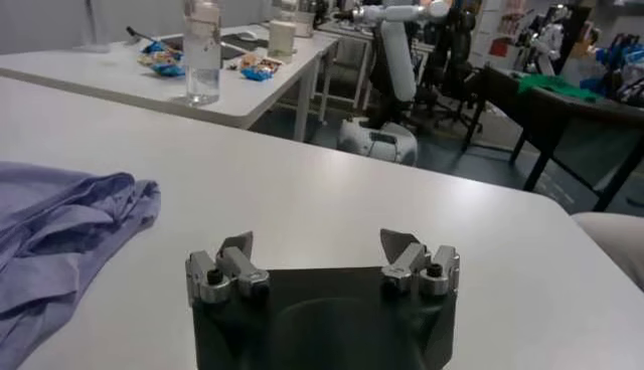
Work out how far the shirt at (60,221) is from the camera's viewpoint. about 0.31 meters
how far is it the shirt at (60,221) to the spot at (138,178) about 0.12 meters
Which object lies further away from the lens, the spot at (138,178) or the spot at (429,147)? the spot at (429,147)
The spot at (438,137) vs the spot at (566,133): how much deeper into the scene is the first? about 1.13 meters
I want to know how far the spot at (461,188) is from the camera. about 0.56 meters
For this image, determine the depth of the spot at (488,55). about 4.40 meters
